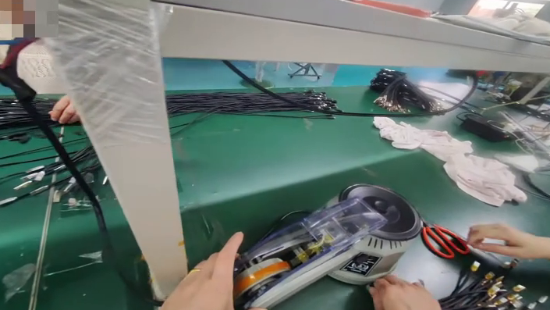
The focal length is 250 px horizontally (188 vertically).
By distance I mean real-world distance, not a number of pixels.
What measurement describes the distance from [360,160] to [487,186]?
0.36 meters

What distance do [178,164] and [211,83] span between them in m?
0.58

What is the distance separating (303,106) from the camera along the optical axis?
934 mm

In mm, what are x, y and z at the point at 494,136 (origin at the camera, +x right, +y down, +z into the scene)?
(939, -107, 1011)

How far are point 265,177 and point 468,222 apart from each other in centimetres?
50.8

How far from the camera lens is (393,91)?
1183 mm

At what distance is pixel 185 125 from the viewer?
2.321 ft

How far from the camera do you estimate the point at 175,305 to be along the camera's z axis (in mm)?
239

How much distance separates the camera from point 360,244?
1.110 feet

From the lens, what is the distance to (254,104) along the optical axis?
34.52 inches

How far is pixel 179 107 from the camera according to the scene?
787mm

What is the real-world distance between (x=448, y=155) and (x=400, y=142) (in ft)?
0.54

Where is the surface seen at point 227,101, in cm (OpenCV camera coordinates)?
(-16.7, -25.7, 86.1)

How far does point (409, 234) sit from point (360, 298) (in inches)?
6.27

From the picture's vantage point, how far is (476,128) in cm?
105.9

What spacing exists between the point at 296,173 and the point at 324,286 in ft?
0.97

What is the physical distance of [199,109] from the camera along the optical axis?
79.5cm

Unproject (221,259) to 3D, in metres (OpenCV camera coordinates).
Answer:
(-0.055, 0.141, 0.269)
